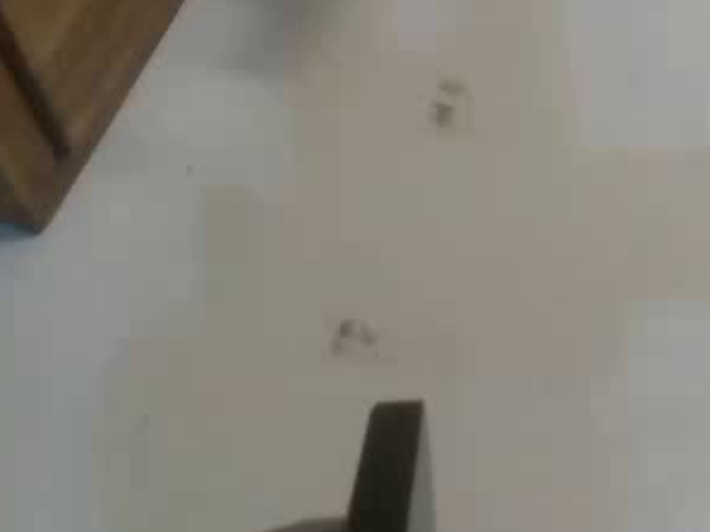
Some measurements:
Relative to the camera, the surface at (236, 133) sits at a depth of 39cm.
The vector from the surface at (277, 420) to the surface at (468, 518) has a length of 5cm.
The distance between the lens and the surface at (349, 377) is 37cm.
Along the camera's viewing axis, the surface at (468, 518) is 35cm out.
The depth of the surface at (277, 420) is 36cm.
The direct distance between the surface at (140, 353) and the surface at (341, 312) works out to 5cm.
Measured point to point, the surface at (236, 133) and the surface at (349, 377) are 8cm apart.
